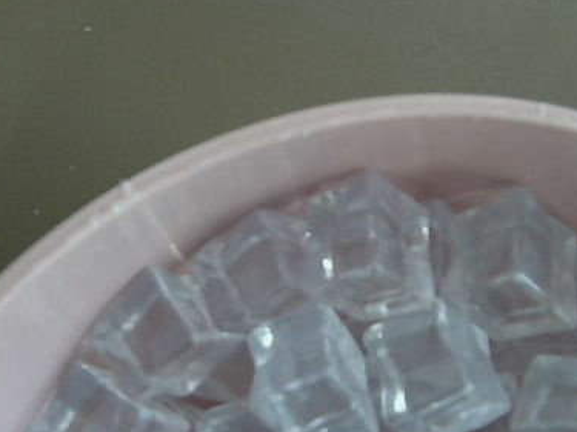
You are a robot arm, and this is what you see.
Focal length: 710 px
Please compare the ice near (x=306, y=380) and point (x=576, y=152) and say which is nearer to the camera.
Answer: point (x=576, y=152)
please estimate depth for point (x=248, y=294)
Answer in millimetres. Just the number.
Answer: 150
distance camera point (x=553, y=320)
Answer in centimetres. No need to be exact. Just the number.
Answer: 15
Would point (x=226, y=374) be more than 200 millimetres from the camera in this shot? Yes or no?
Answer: No
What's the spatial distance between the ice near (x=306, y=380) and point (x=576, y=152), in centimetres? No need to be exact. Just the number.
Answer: 7
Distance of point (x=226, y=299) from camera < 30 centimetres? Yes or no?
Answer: Yes
